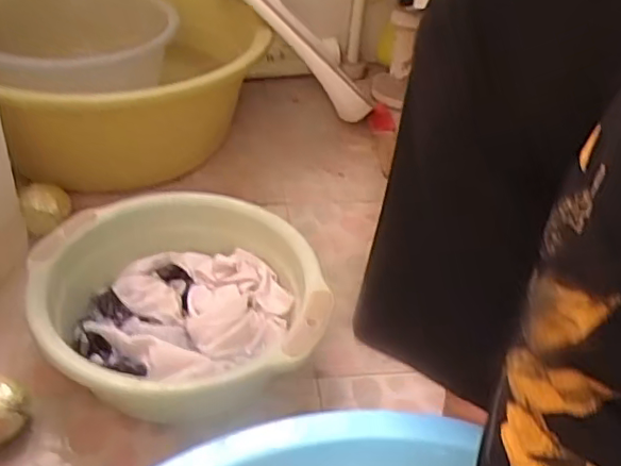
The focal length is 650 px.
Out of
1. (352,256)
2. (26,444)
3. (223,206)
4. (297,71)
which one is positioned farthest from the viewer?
(297,71)

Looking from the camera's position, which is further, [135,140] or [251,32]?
[251,32]

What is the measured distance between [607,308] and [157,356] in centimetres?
46.7

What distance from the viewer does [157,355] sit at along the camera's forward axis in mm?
611

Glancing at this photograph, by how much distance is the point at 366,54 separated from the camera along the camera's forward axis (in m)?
1.233

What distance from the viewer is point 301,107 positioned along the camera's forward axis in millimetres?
1118

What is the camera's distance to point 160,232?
721 mm

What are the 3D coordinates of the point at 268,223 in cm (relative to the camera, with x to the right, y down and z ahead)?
(-4.6, -1.0, 70.9)

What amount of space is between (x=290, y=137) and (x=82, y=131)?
0.372m

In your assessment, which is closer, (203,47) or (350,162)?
(350,162)

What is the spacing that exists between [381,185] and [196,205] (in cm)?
31.8

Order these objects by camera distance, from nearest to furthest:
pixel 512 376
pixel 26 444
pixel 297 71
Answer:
pixel 512 376 < pixel 26 444 < pixel 297 71

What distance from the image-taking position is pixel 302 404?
641 millimetres

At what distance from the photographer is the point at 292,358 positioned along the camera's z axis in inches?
22.06

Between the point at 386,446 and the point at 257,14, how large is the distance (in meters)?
0.646

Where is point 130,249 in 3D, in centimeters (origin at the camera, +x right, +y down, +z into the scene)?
(-19.7, 1.8, 71.3)

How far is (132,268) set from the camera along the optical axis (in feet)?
2.299

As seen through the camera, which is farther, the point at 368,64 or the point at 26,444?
the point at 368,64

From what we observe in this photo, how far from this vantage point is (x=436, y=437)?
42.5 centimetres

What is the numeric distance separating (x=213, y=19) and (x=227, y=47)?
0.049 meters

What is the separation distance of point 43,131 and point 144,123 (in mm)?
110

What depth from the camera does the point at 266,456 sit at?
0.404 m

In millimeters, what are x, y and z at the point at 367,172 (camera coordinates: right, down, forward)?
(84, -88, 960)
